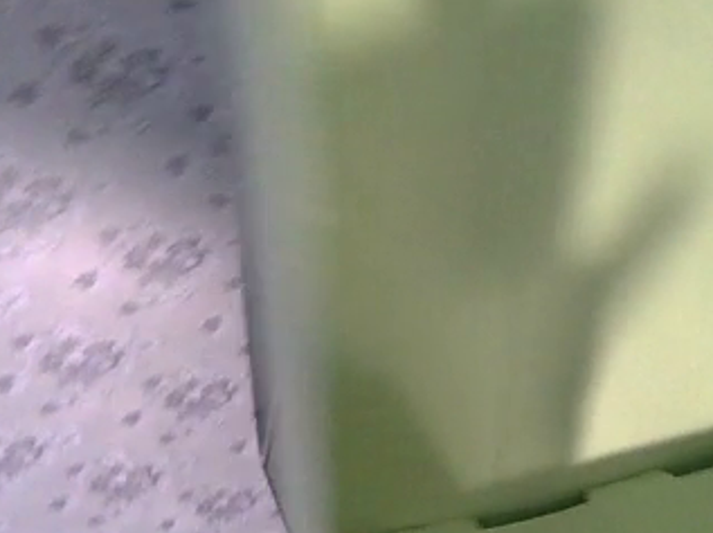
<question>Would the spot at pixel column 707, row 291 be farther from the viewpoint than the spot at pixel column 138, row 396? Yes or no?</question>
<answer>no</answer>
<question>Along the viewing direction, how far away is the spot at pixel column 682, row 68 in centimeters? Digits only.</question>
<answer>13.8</answer>
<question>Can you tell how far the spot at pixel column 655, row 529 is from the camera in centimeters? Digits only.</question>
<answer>18.1</answer>
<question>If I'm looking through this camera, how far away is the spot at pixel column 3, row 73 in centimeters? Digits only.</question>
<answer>43.4</answer>
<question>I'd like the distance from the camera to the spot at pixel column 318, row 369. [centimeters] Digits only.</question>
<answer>14.9</answer>
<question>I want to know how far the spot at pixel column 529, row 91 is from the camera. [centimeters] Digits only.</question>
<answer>13.5</answer>
